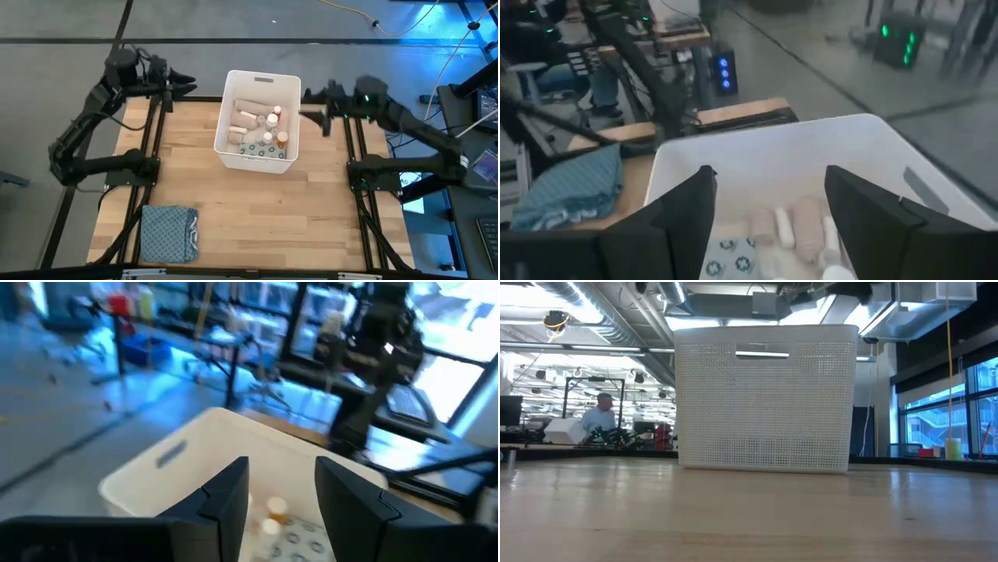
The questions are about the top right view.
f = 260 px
How much should the hand move in the plane at right angles to the fingers to point right at the rolls @ (807, 218) in m? right 0.096m and down 0.242m
Tell me whether the jaws would still fall short of the bin @ (757, 168) once pushed 0.55m along their axis. no
Forward gap along the approach axis between gripper tips and the rolls @ (807, 218) in m? about 0.290m
